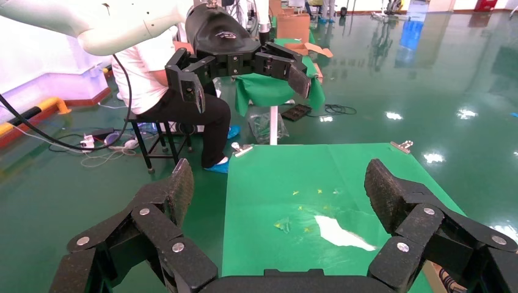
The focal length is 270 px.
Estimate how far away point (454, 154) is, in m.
1.958
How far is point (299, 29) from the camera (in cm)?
304.2
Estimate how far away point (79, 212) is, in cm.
151.0
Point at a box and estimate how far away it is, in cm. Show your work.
Location: (292, 24)
Edges: (277, 26), (309, 28)
Size in the image = √((309 − 277)² + (28 − 26)²) = 32 px
True size ≈ 36.5 cm
Distance from the camera = focal length × true size ÷ size in the image = 270 × 36.5 ÷ 32 = 308.0 cm
